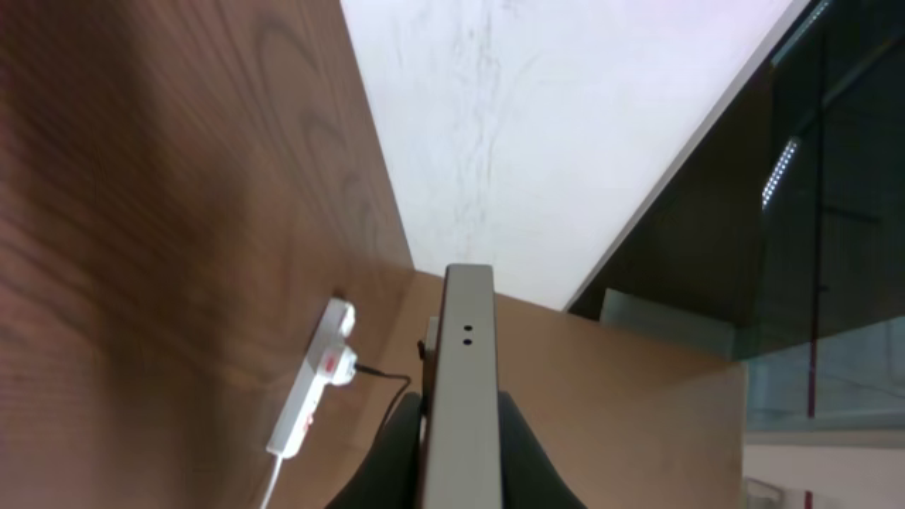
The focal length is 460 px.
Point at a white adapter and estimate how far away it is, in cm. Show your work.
Position in the image: (328, 366)
Edges: (290, 457), (353, 309)
Size in pixels = sqrt((353 - 290)^2 + (457 - 309)^2) = 161 px
True size: about 20.6 cm
Depth = focal length * true size / size in pixels = 460 * 20.6 / 161 = 58.9 cm
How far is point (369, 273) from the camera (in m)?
0.78
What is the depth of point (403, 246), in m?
0.97
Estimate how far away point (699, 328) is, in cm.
102.3
